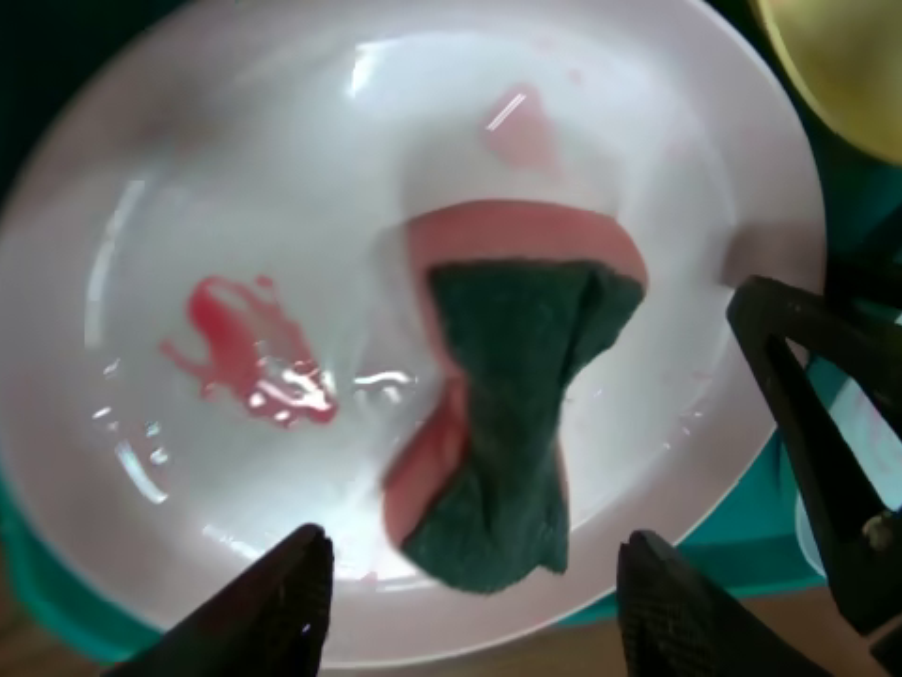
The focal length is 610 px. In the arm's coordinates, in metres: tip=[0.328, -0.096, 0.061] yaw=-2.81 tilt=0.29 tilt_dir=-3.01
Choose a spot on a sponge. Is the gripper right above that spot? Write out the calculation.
Sponge: pixel (504, 424)
Going straight down, the gripper lands at: (401, 352)
Gap right in the picture ≈ 0.016 m
Gap up in the picture ≈ -0.003 m
Picture right, in the arm's axes = (cos(yaw), sin(yaw)) = (cos(-2.81), sin(-2.81)) = (-0.946, -0.326)
Picture up, in the arm's axes = (-sin(yaw), cos(yaw)) = (0.326, -0.946)
Move = gap right · picture right + gap up · picture up = 0.016 · (-0.946, -0.326) + (-0.003) · (0.326, -0.946) = (-0.016, -0.002) m
New position = tip + move = (0.328, -0.096) + (-0.016, -0.002) = (0.312, -0.098) m
Length of the move = √((-0.016)² + (-0.002)²) = 0.016 m
Lined up (within 0.02 m)? 0.016 < 0.02, so yes
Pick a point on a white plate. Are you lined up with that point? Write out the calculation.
White plate: pixel (121, 247)
Going straight down, the gripper lands at: (401, 352)
Gap right in the picture ≈ -0.054 m
Gap up in the picture ≈ 0.033 m
Picture right, in the arm's axes = (cos(yaw), sin(yaw)) = (cos(-2.81), sin(-2.81)) = (-0.946, -0.326)
Picture up, in the arm's axes = (-sin(yaw), cos(yaw)) = (0.326, -0.946)
Move = gap right · picture right + gap up · picture up = -0.054 · (-0.946, -0.326) + 0.033 · (0.326, -0.946) = (0.062, -0.014) m
New position = tip + move = (0.328, -0.096) + (0.062, -0.014) = (0.390, -0.110) m
Length of the move = √(0.062² + (-0.014)²) = 0.064 m
Lined up (within 0.02 m)? 0.064 ≥ 0.02, so no
